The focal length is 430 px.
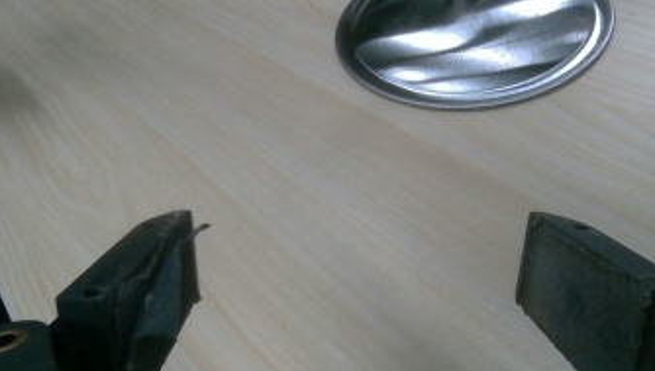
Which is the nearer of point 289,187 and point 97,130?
point 289,187

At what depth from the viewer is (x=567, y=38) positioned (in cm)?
21.5

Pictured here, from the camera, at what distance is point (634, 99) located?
0.636 ft

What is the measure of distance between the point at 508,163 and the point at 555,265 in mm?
104

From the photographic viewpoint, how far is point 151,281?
0.073 m

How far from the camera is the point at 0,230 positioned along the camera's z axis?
0.740ft

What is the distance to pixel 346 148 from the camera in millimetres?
211

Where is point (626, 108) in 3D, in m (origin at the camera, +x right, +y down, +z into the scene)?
(0.132, -0.034, 0.192)

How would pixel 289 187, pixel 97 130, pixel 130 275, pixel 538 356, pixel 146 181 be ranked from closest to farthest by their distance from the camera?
pixel 130 275
pixel 538 356
pixel 289 187
pixel 146 181
pixel 97 130

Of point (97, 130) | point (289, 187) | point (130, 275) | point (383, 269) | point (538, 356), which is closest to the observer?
point (130, 275)

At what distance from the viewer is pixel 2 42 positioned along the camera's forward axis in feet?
1.172

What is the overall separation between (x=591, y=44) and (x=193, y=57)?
0.753 ft

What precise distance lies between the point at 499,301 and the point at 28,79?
1.140ft

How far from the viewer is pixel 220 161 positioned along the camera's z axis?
0.223 meters

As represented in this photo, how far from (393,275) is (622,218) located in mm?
89

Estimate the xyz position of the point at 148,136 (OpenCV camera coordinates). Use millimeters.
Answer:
(-105, -29, 247)

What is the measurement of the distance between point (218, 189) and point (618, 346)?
0.175 metres

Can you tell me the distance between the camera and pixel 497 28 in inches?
8.96

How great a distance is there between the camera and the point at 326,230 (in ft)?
0.609

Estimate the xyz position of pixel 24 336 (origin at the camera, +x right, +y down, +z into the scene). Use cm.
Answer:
(-4.4, 2.2, 5.9)

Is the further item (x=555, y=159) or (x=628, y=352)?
(x=555, y=159)

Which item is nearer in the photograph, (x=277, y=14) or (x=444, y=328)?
(x=444, y=328)

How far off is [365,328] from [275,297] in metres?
0.039
